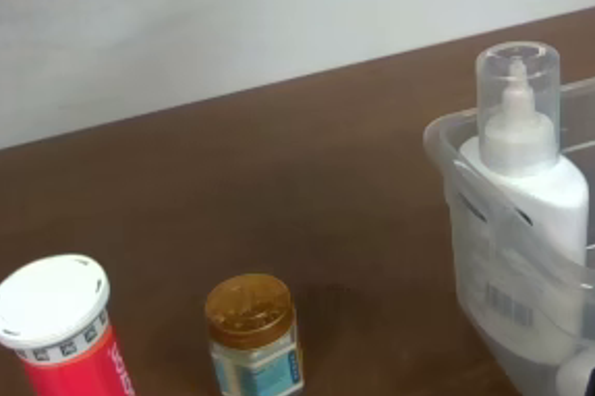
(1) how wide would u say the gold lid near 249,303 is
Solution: approx. 0.04m
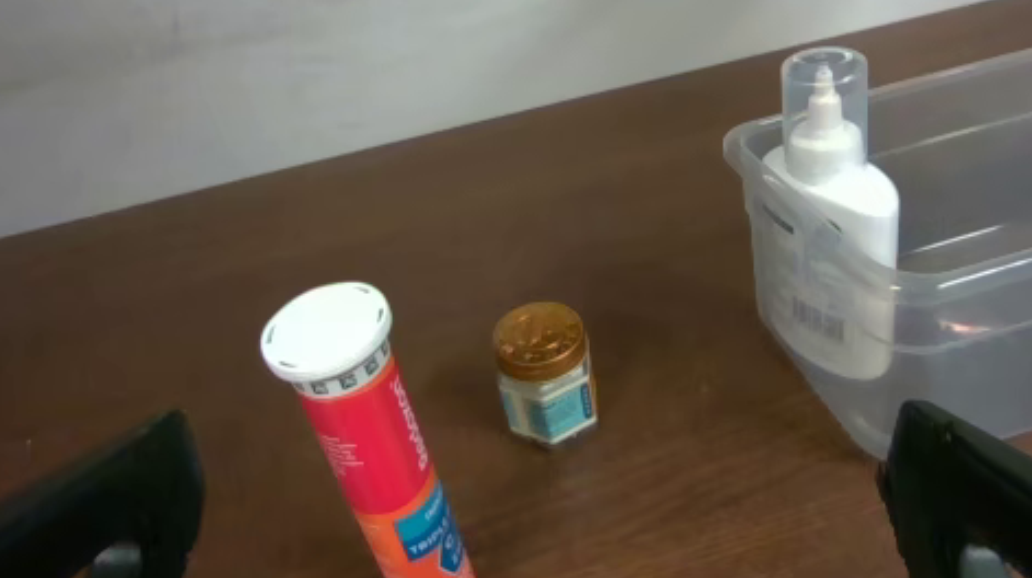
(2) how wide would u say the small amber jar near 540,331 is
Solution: approx. 0.04m
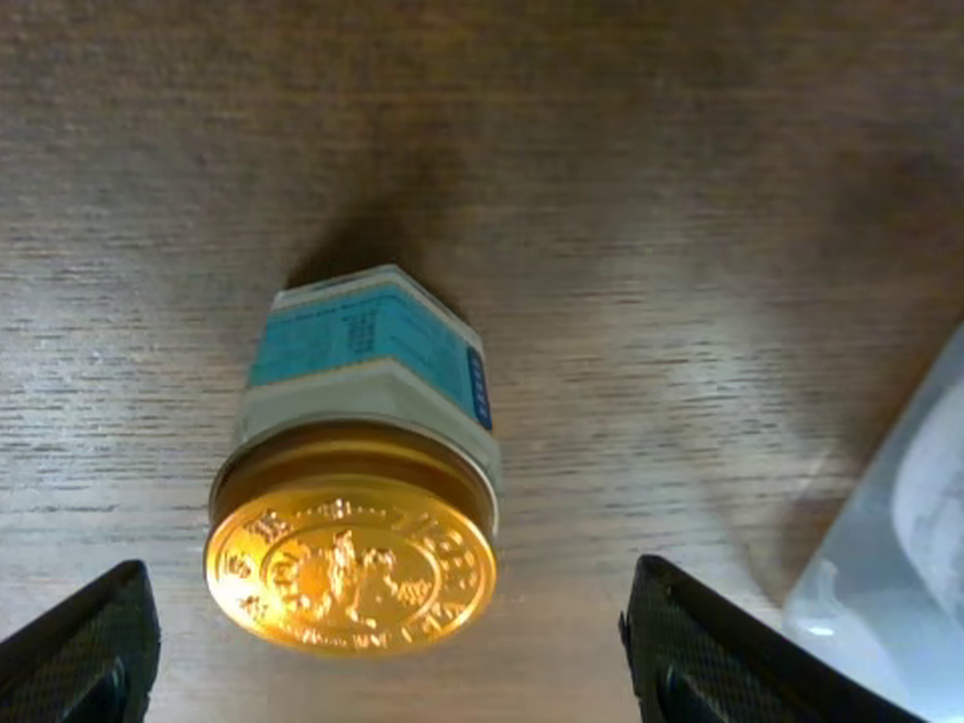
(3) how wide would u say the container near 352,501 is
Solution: approx. 0.04m
